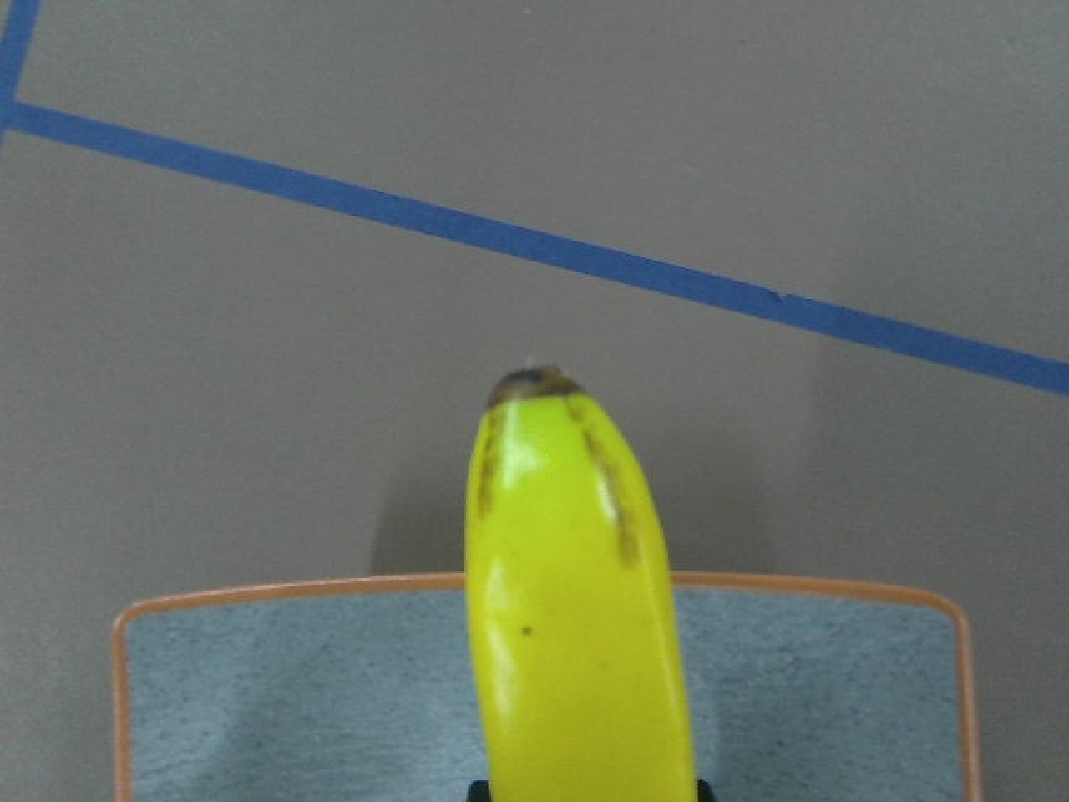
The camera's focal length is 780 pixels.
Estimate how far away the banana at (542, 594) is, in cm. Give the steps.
True size ~ 3.7 cm
Edges: (468, 604), (670, 577)
Size in pixels = sqrt((670 - 468)**2 + (604 - 577)**2) = 204 px
Depth = focal length * true size / size in pixels = 780 * 3.7 / 204 = 14.1 cm
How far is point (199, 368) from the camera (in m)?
0.261
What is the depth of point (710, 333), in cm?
24.9
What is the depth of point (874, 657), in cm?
18.9
